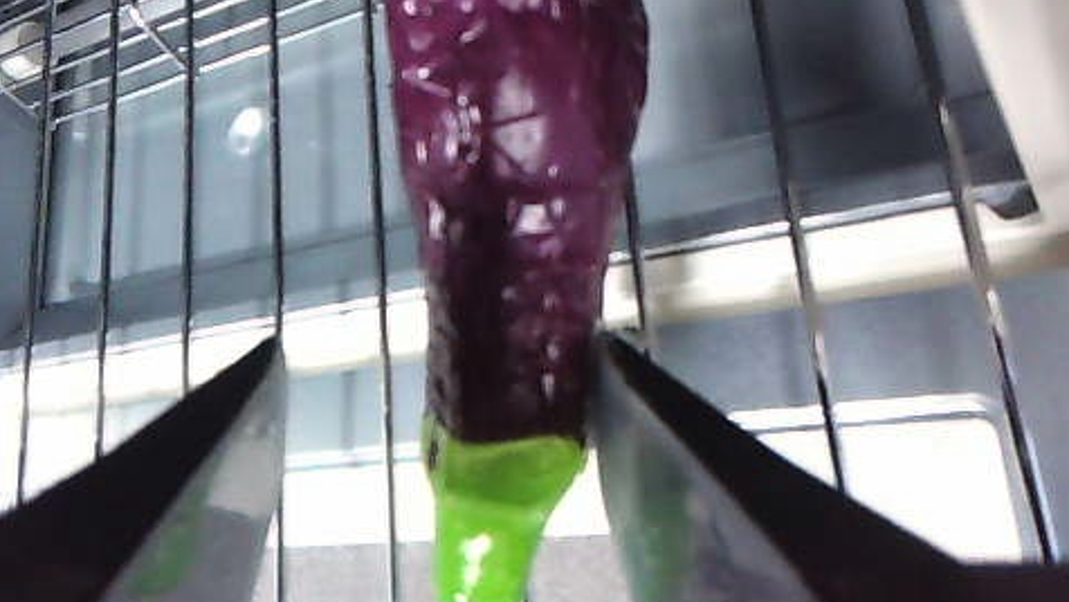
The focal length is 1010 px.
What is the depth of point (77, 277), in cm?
29.6
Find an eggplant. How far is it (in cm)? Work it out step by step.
Position in the image: (517, 102)
Edges: (399, 134), (639, 125)
Apparent size = √((639 - 399)² + (134 - 125)²) = 240 px
True size ≈ 2.7 cm
Depth = focal length · true size / apparent size = 1010 · 2.7 / 240 = 11.4 cm
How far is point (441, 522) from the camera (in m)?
0.123
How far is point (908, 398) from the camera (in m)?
0.160
